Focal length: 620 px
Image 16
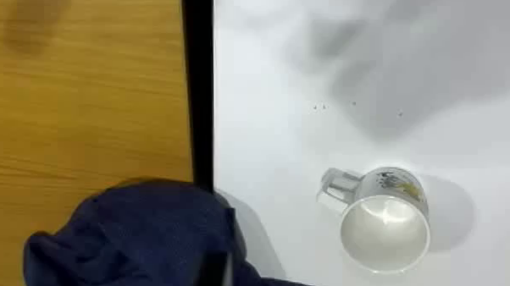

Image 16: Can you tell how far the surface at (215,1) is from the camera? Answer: 67.3 centimetres
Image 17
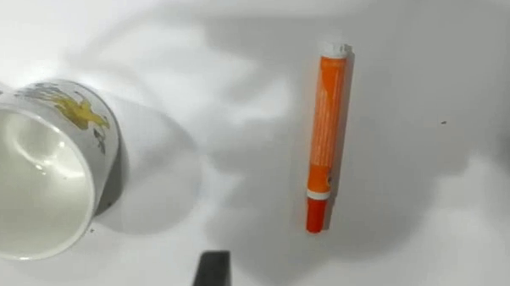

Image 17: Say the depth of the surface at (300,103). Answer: 41.0 centimetres
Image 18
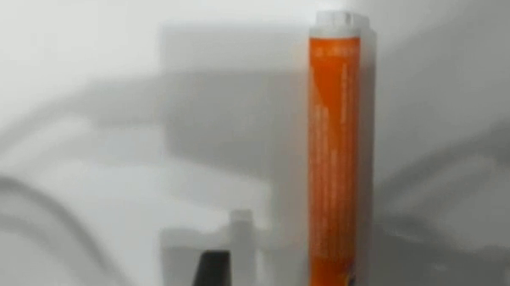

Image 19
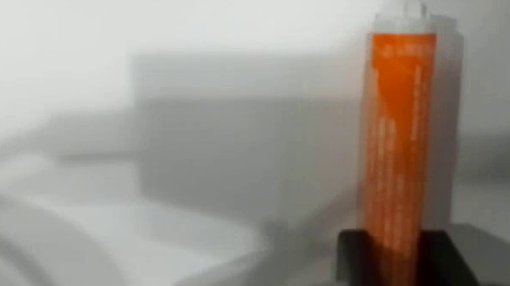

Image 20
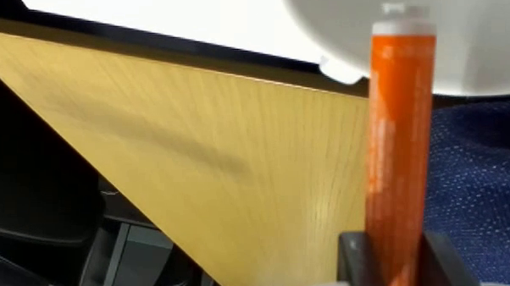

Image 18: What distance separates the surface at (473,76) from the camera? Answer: 20.4 centimetres
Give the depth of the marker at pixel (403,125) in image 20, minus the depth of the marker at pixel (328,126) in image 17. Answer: -25.3 centimetres
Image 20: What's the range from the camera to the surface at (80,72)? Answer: 49.8 centimetres
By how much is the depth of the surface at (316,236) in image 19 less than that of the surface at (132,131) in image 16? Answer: 57.8 centimetres
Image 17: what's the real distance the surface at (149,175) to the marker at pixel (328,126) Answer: 12.9 centimetres
